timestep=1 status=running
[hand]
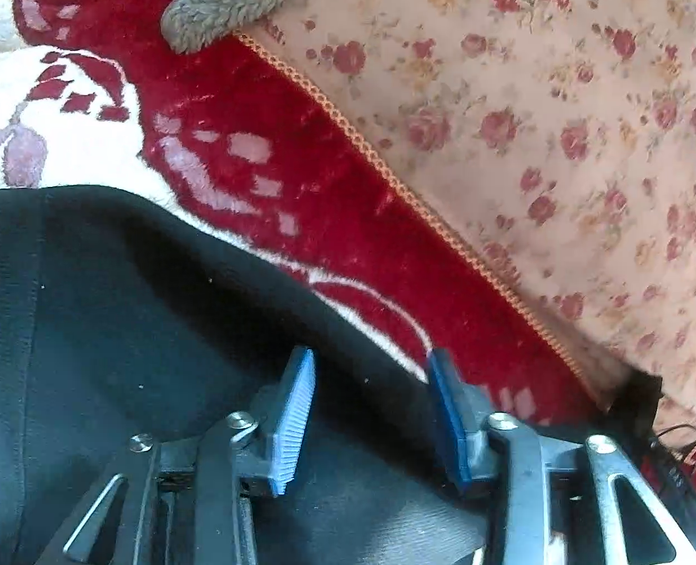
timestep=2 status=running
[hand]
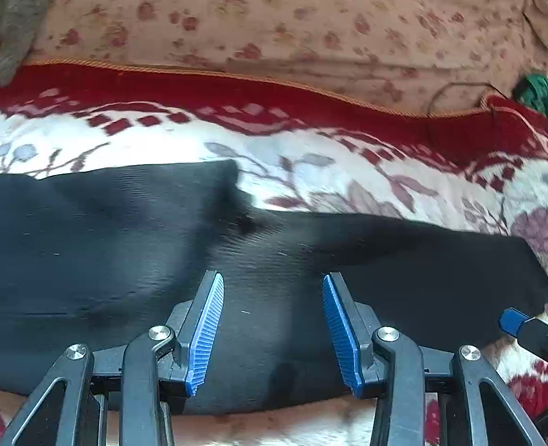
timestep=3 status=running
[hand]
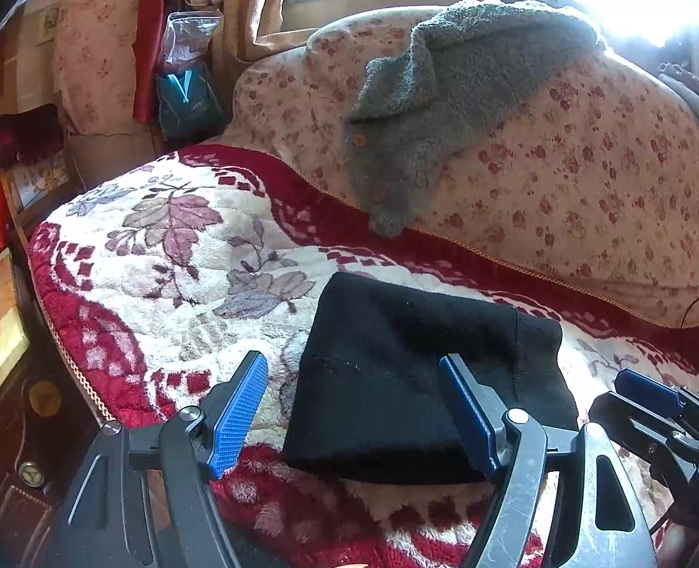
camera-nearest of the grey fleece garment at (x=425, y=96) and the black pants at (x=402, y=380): the black pants
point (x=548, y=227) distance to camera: 41.1cm
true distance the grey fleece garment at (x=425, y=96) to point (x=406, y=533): 59.0cm
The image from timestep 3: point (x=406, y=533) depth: 14.5cm
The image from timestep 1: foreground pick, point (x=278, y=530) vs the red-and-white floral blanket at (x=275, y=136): point (x=278, y=530)
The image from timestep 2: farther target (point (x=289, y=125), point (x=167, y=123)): point (x=289, y=125)
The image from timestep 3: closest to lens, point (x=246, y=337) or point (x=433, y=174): point (x=246, y=337)
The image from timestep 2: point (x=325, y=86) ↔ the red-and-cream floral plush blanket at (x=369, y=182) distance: 19.0cm
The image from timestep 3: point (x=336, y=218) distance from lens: 51.4cm
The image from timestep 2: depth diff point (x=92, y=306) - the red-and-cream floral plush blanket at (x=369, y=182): -15.0cm
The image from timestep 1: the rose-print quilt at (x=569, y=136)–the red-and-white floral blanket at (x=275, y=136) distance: 20.3cm
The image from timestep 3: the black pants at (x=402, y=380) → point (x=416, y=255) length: 30.5cm
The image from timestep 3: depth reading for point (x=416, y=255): 45.5cm
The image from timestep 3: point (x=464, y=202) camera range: 46.4cm
